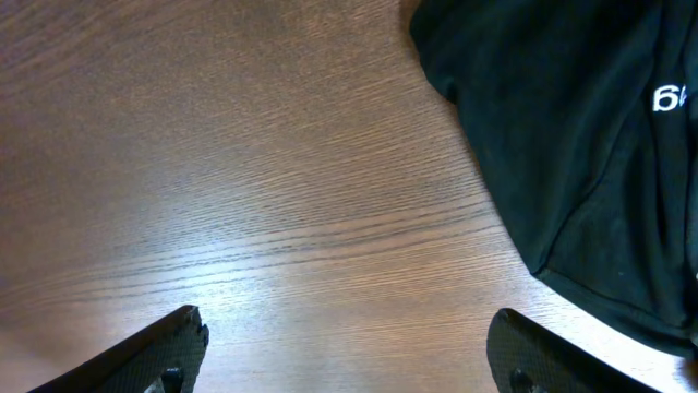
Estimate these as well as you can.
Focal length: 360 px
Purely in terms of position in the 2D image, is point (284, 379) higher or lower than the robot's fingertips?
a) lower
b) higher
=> a) lower
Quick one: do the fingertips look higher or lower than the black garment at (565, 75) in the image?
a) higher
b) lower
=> b) lower
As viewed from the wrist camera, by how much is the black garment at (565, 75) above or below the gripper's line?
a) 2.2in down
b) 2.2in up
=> b) 2.2in up
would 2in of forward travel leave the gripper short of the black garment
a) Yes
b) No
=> a) Yes
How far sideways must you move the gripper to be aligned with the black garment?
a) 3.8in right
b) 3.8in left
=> a) 3.8in right
